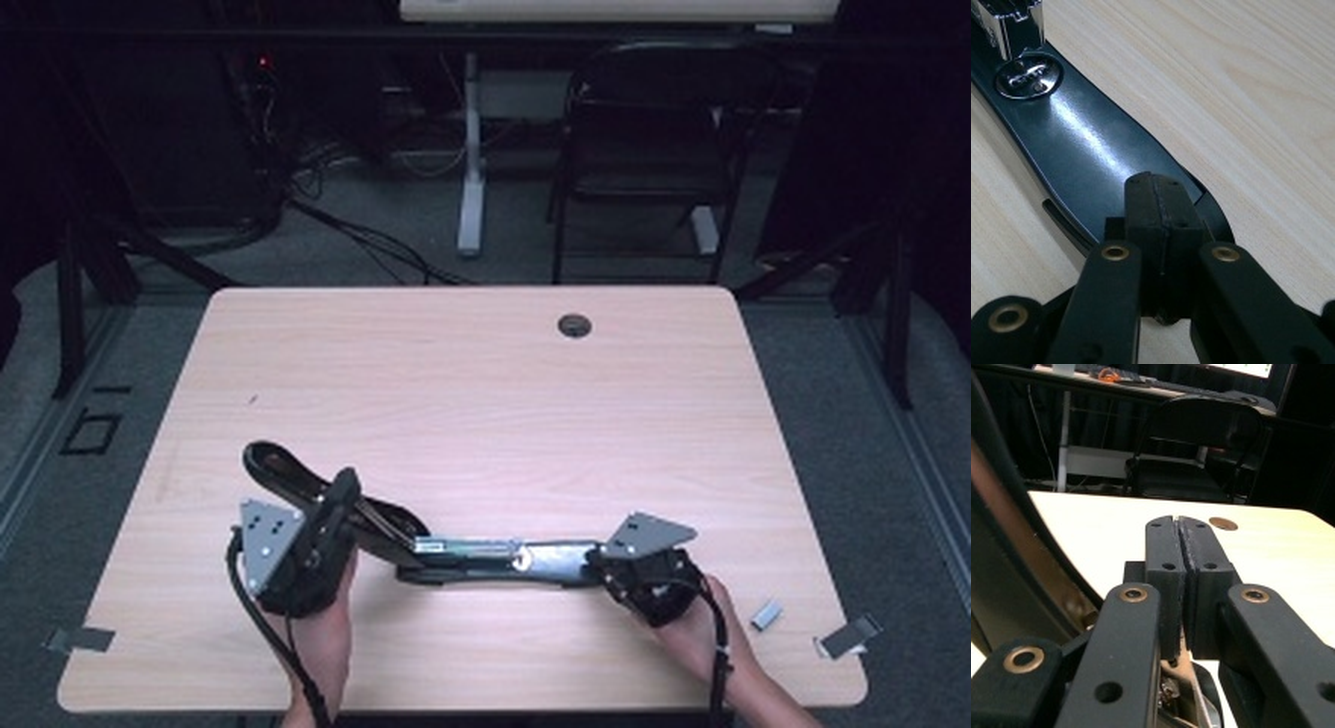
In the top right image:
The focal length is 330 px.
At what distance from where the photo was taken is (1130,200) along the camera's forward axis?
0.280 feet

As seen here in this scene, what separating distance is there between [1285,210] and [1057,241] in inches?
3.76

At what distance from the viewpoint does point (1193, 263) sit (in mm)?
77

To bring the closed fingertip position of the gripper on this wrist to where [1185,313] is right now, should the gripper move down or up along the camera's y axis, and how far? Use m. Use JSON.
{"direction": "down", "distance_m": 0.025}

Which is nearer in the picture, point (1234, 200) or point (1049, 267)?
point (1049, 267)

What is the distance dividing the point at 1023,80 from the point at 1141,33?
3.14 inches

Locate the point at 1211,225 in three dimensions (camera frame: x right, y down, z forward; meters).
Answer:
(0.017, 0.013, 0.101)

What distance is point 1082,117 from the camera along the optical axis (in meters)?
0.13

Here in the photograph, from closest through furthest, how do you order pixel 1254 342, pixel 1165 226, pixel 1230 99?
pixel 1254 342 < pixel 1165 226 < pixel 1230 99

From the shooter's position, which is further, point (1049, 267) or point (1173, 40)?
point (1173, 40)

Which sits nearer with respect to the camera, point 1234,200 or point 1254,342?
point 1254,342

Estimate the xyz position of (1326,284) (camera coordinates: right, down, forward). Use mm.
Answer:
(67, 40, 134)

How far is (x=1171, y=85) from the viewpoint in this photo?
0.17 meters

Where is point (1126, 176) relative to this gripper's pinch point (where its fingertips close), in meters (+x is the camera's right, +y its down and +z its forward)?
(-0.008, -0.008, 0.007)

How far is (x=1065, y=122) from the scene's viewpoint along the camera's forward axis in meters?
0.12

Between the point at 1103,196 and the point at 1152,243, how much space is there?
43 millimetres

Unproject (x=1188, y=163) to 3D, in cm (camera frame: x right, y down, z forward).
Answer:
(1.5, -0.8, 14.7)

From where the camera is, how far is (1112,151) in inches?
4.86

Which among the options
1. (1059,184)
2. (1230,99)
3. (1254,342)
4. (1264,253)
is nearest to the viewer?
(1254,342)

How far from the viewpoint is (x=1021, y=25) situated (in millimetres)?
108

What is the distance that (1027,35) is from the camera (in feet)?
0.37

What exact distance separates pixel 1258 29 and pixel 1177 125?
0.09m

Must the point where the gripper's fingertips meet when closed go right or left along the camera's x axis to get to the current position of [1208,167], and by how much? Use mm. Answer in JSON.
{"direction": "right", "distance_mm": 26}

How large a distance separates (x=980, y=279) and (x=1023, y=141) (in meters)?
0.05

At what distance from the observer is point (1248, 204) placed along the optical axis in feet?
0.47

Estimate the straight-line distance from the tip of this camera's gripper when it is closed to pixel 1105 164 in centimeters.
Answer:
2.2
